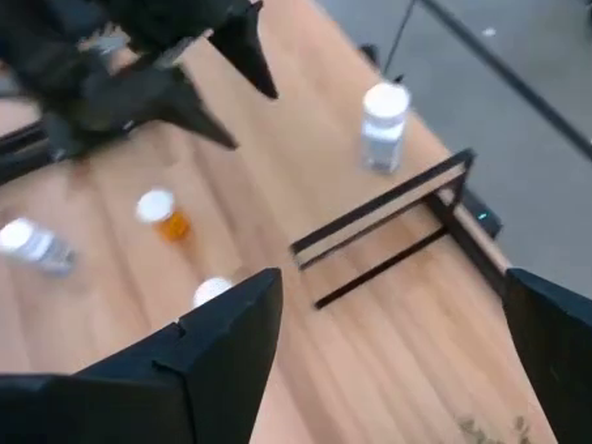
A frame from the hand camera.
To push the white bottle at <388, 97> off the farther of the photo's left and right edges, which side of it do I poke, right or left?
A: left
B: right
B

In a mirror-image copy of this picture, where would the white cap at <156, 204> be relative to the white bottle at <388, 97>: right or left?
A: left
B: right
B

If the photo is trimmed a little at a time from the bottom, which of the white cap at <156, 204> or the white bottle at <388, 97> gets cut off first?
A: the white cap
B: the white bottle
A

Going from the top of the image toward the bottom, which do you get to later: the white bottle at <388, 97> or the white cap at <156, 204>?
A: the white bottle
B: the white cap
B

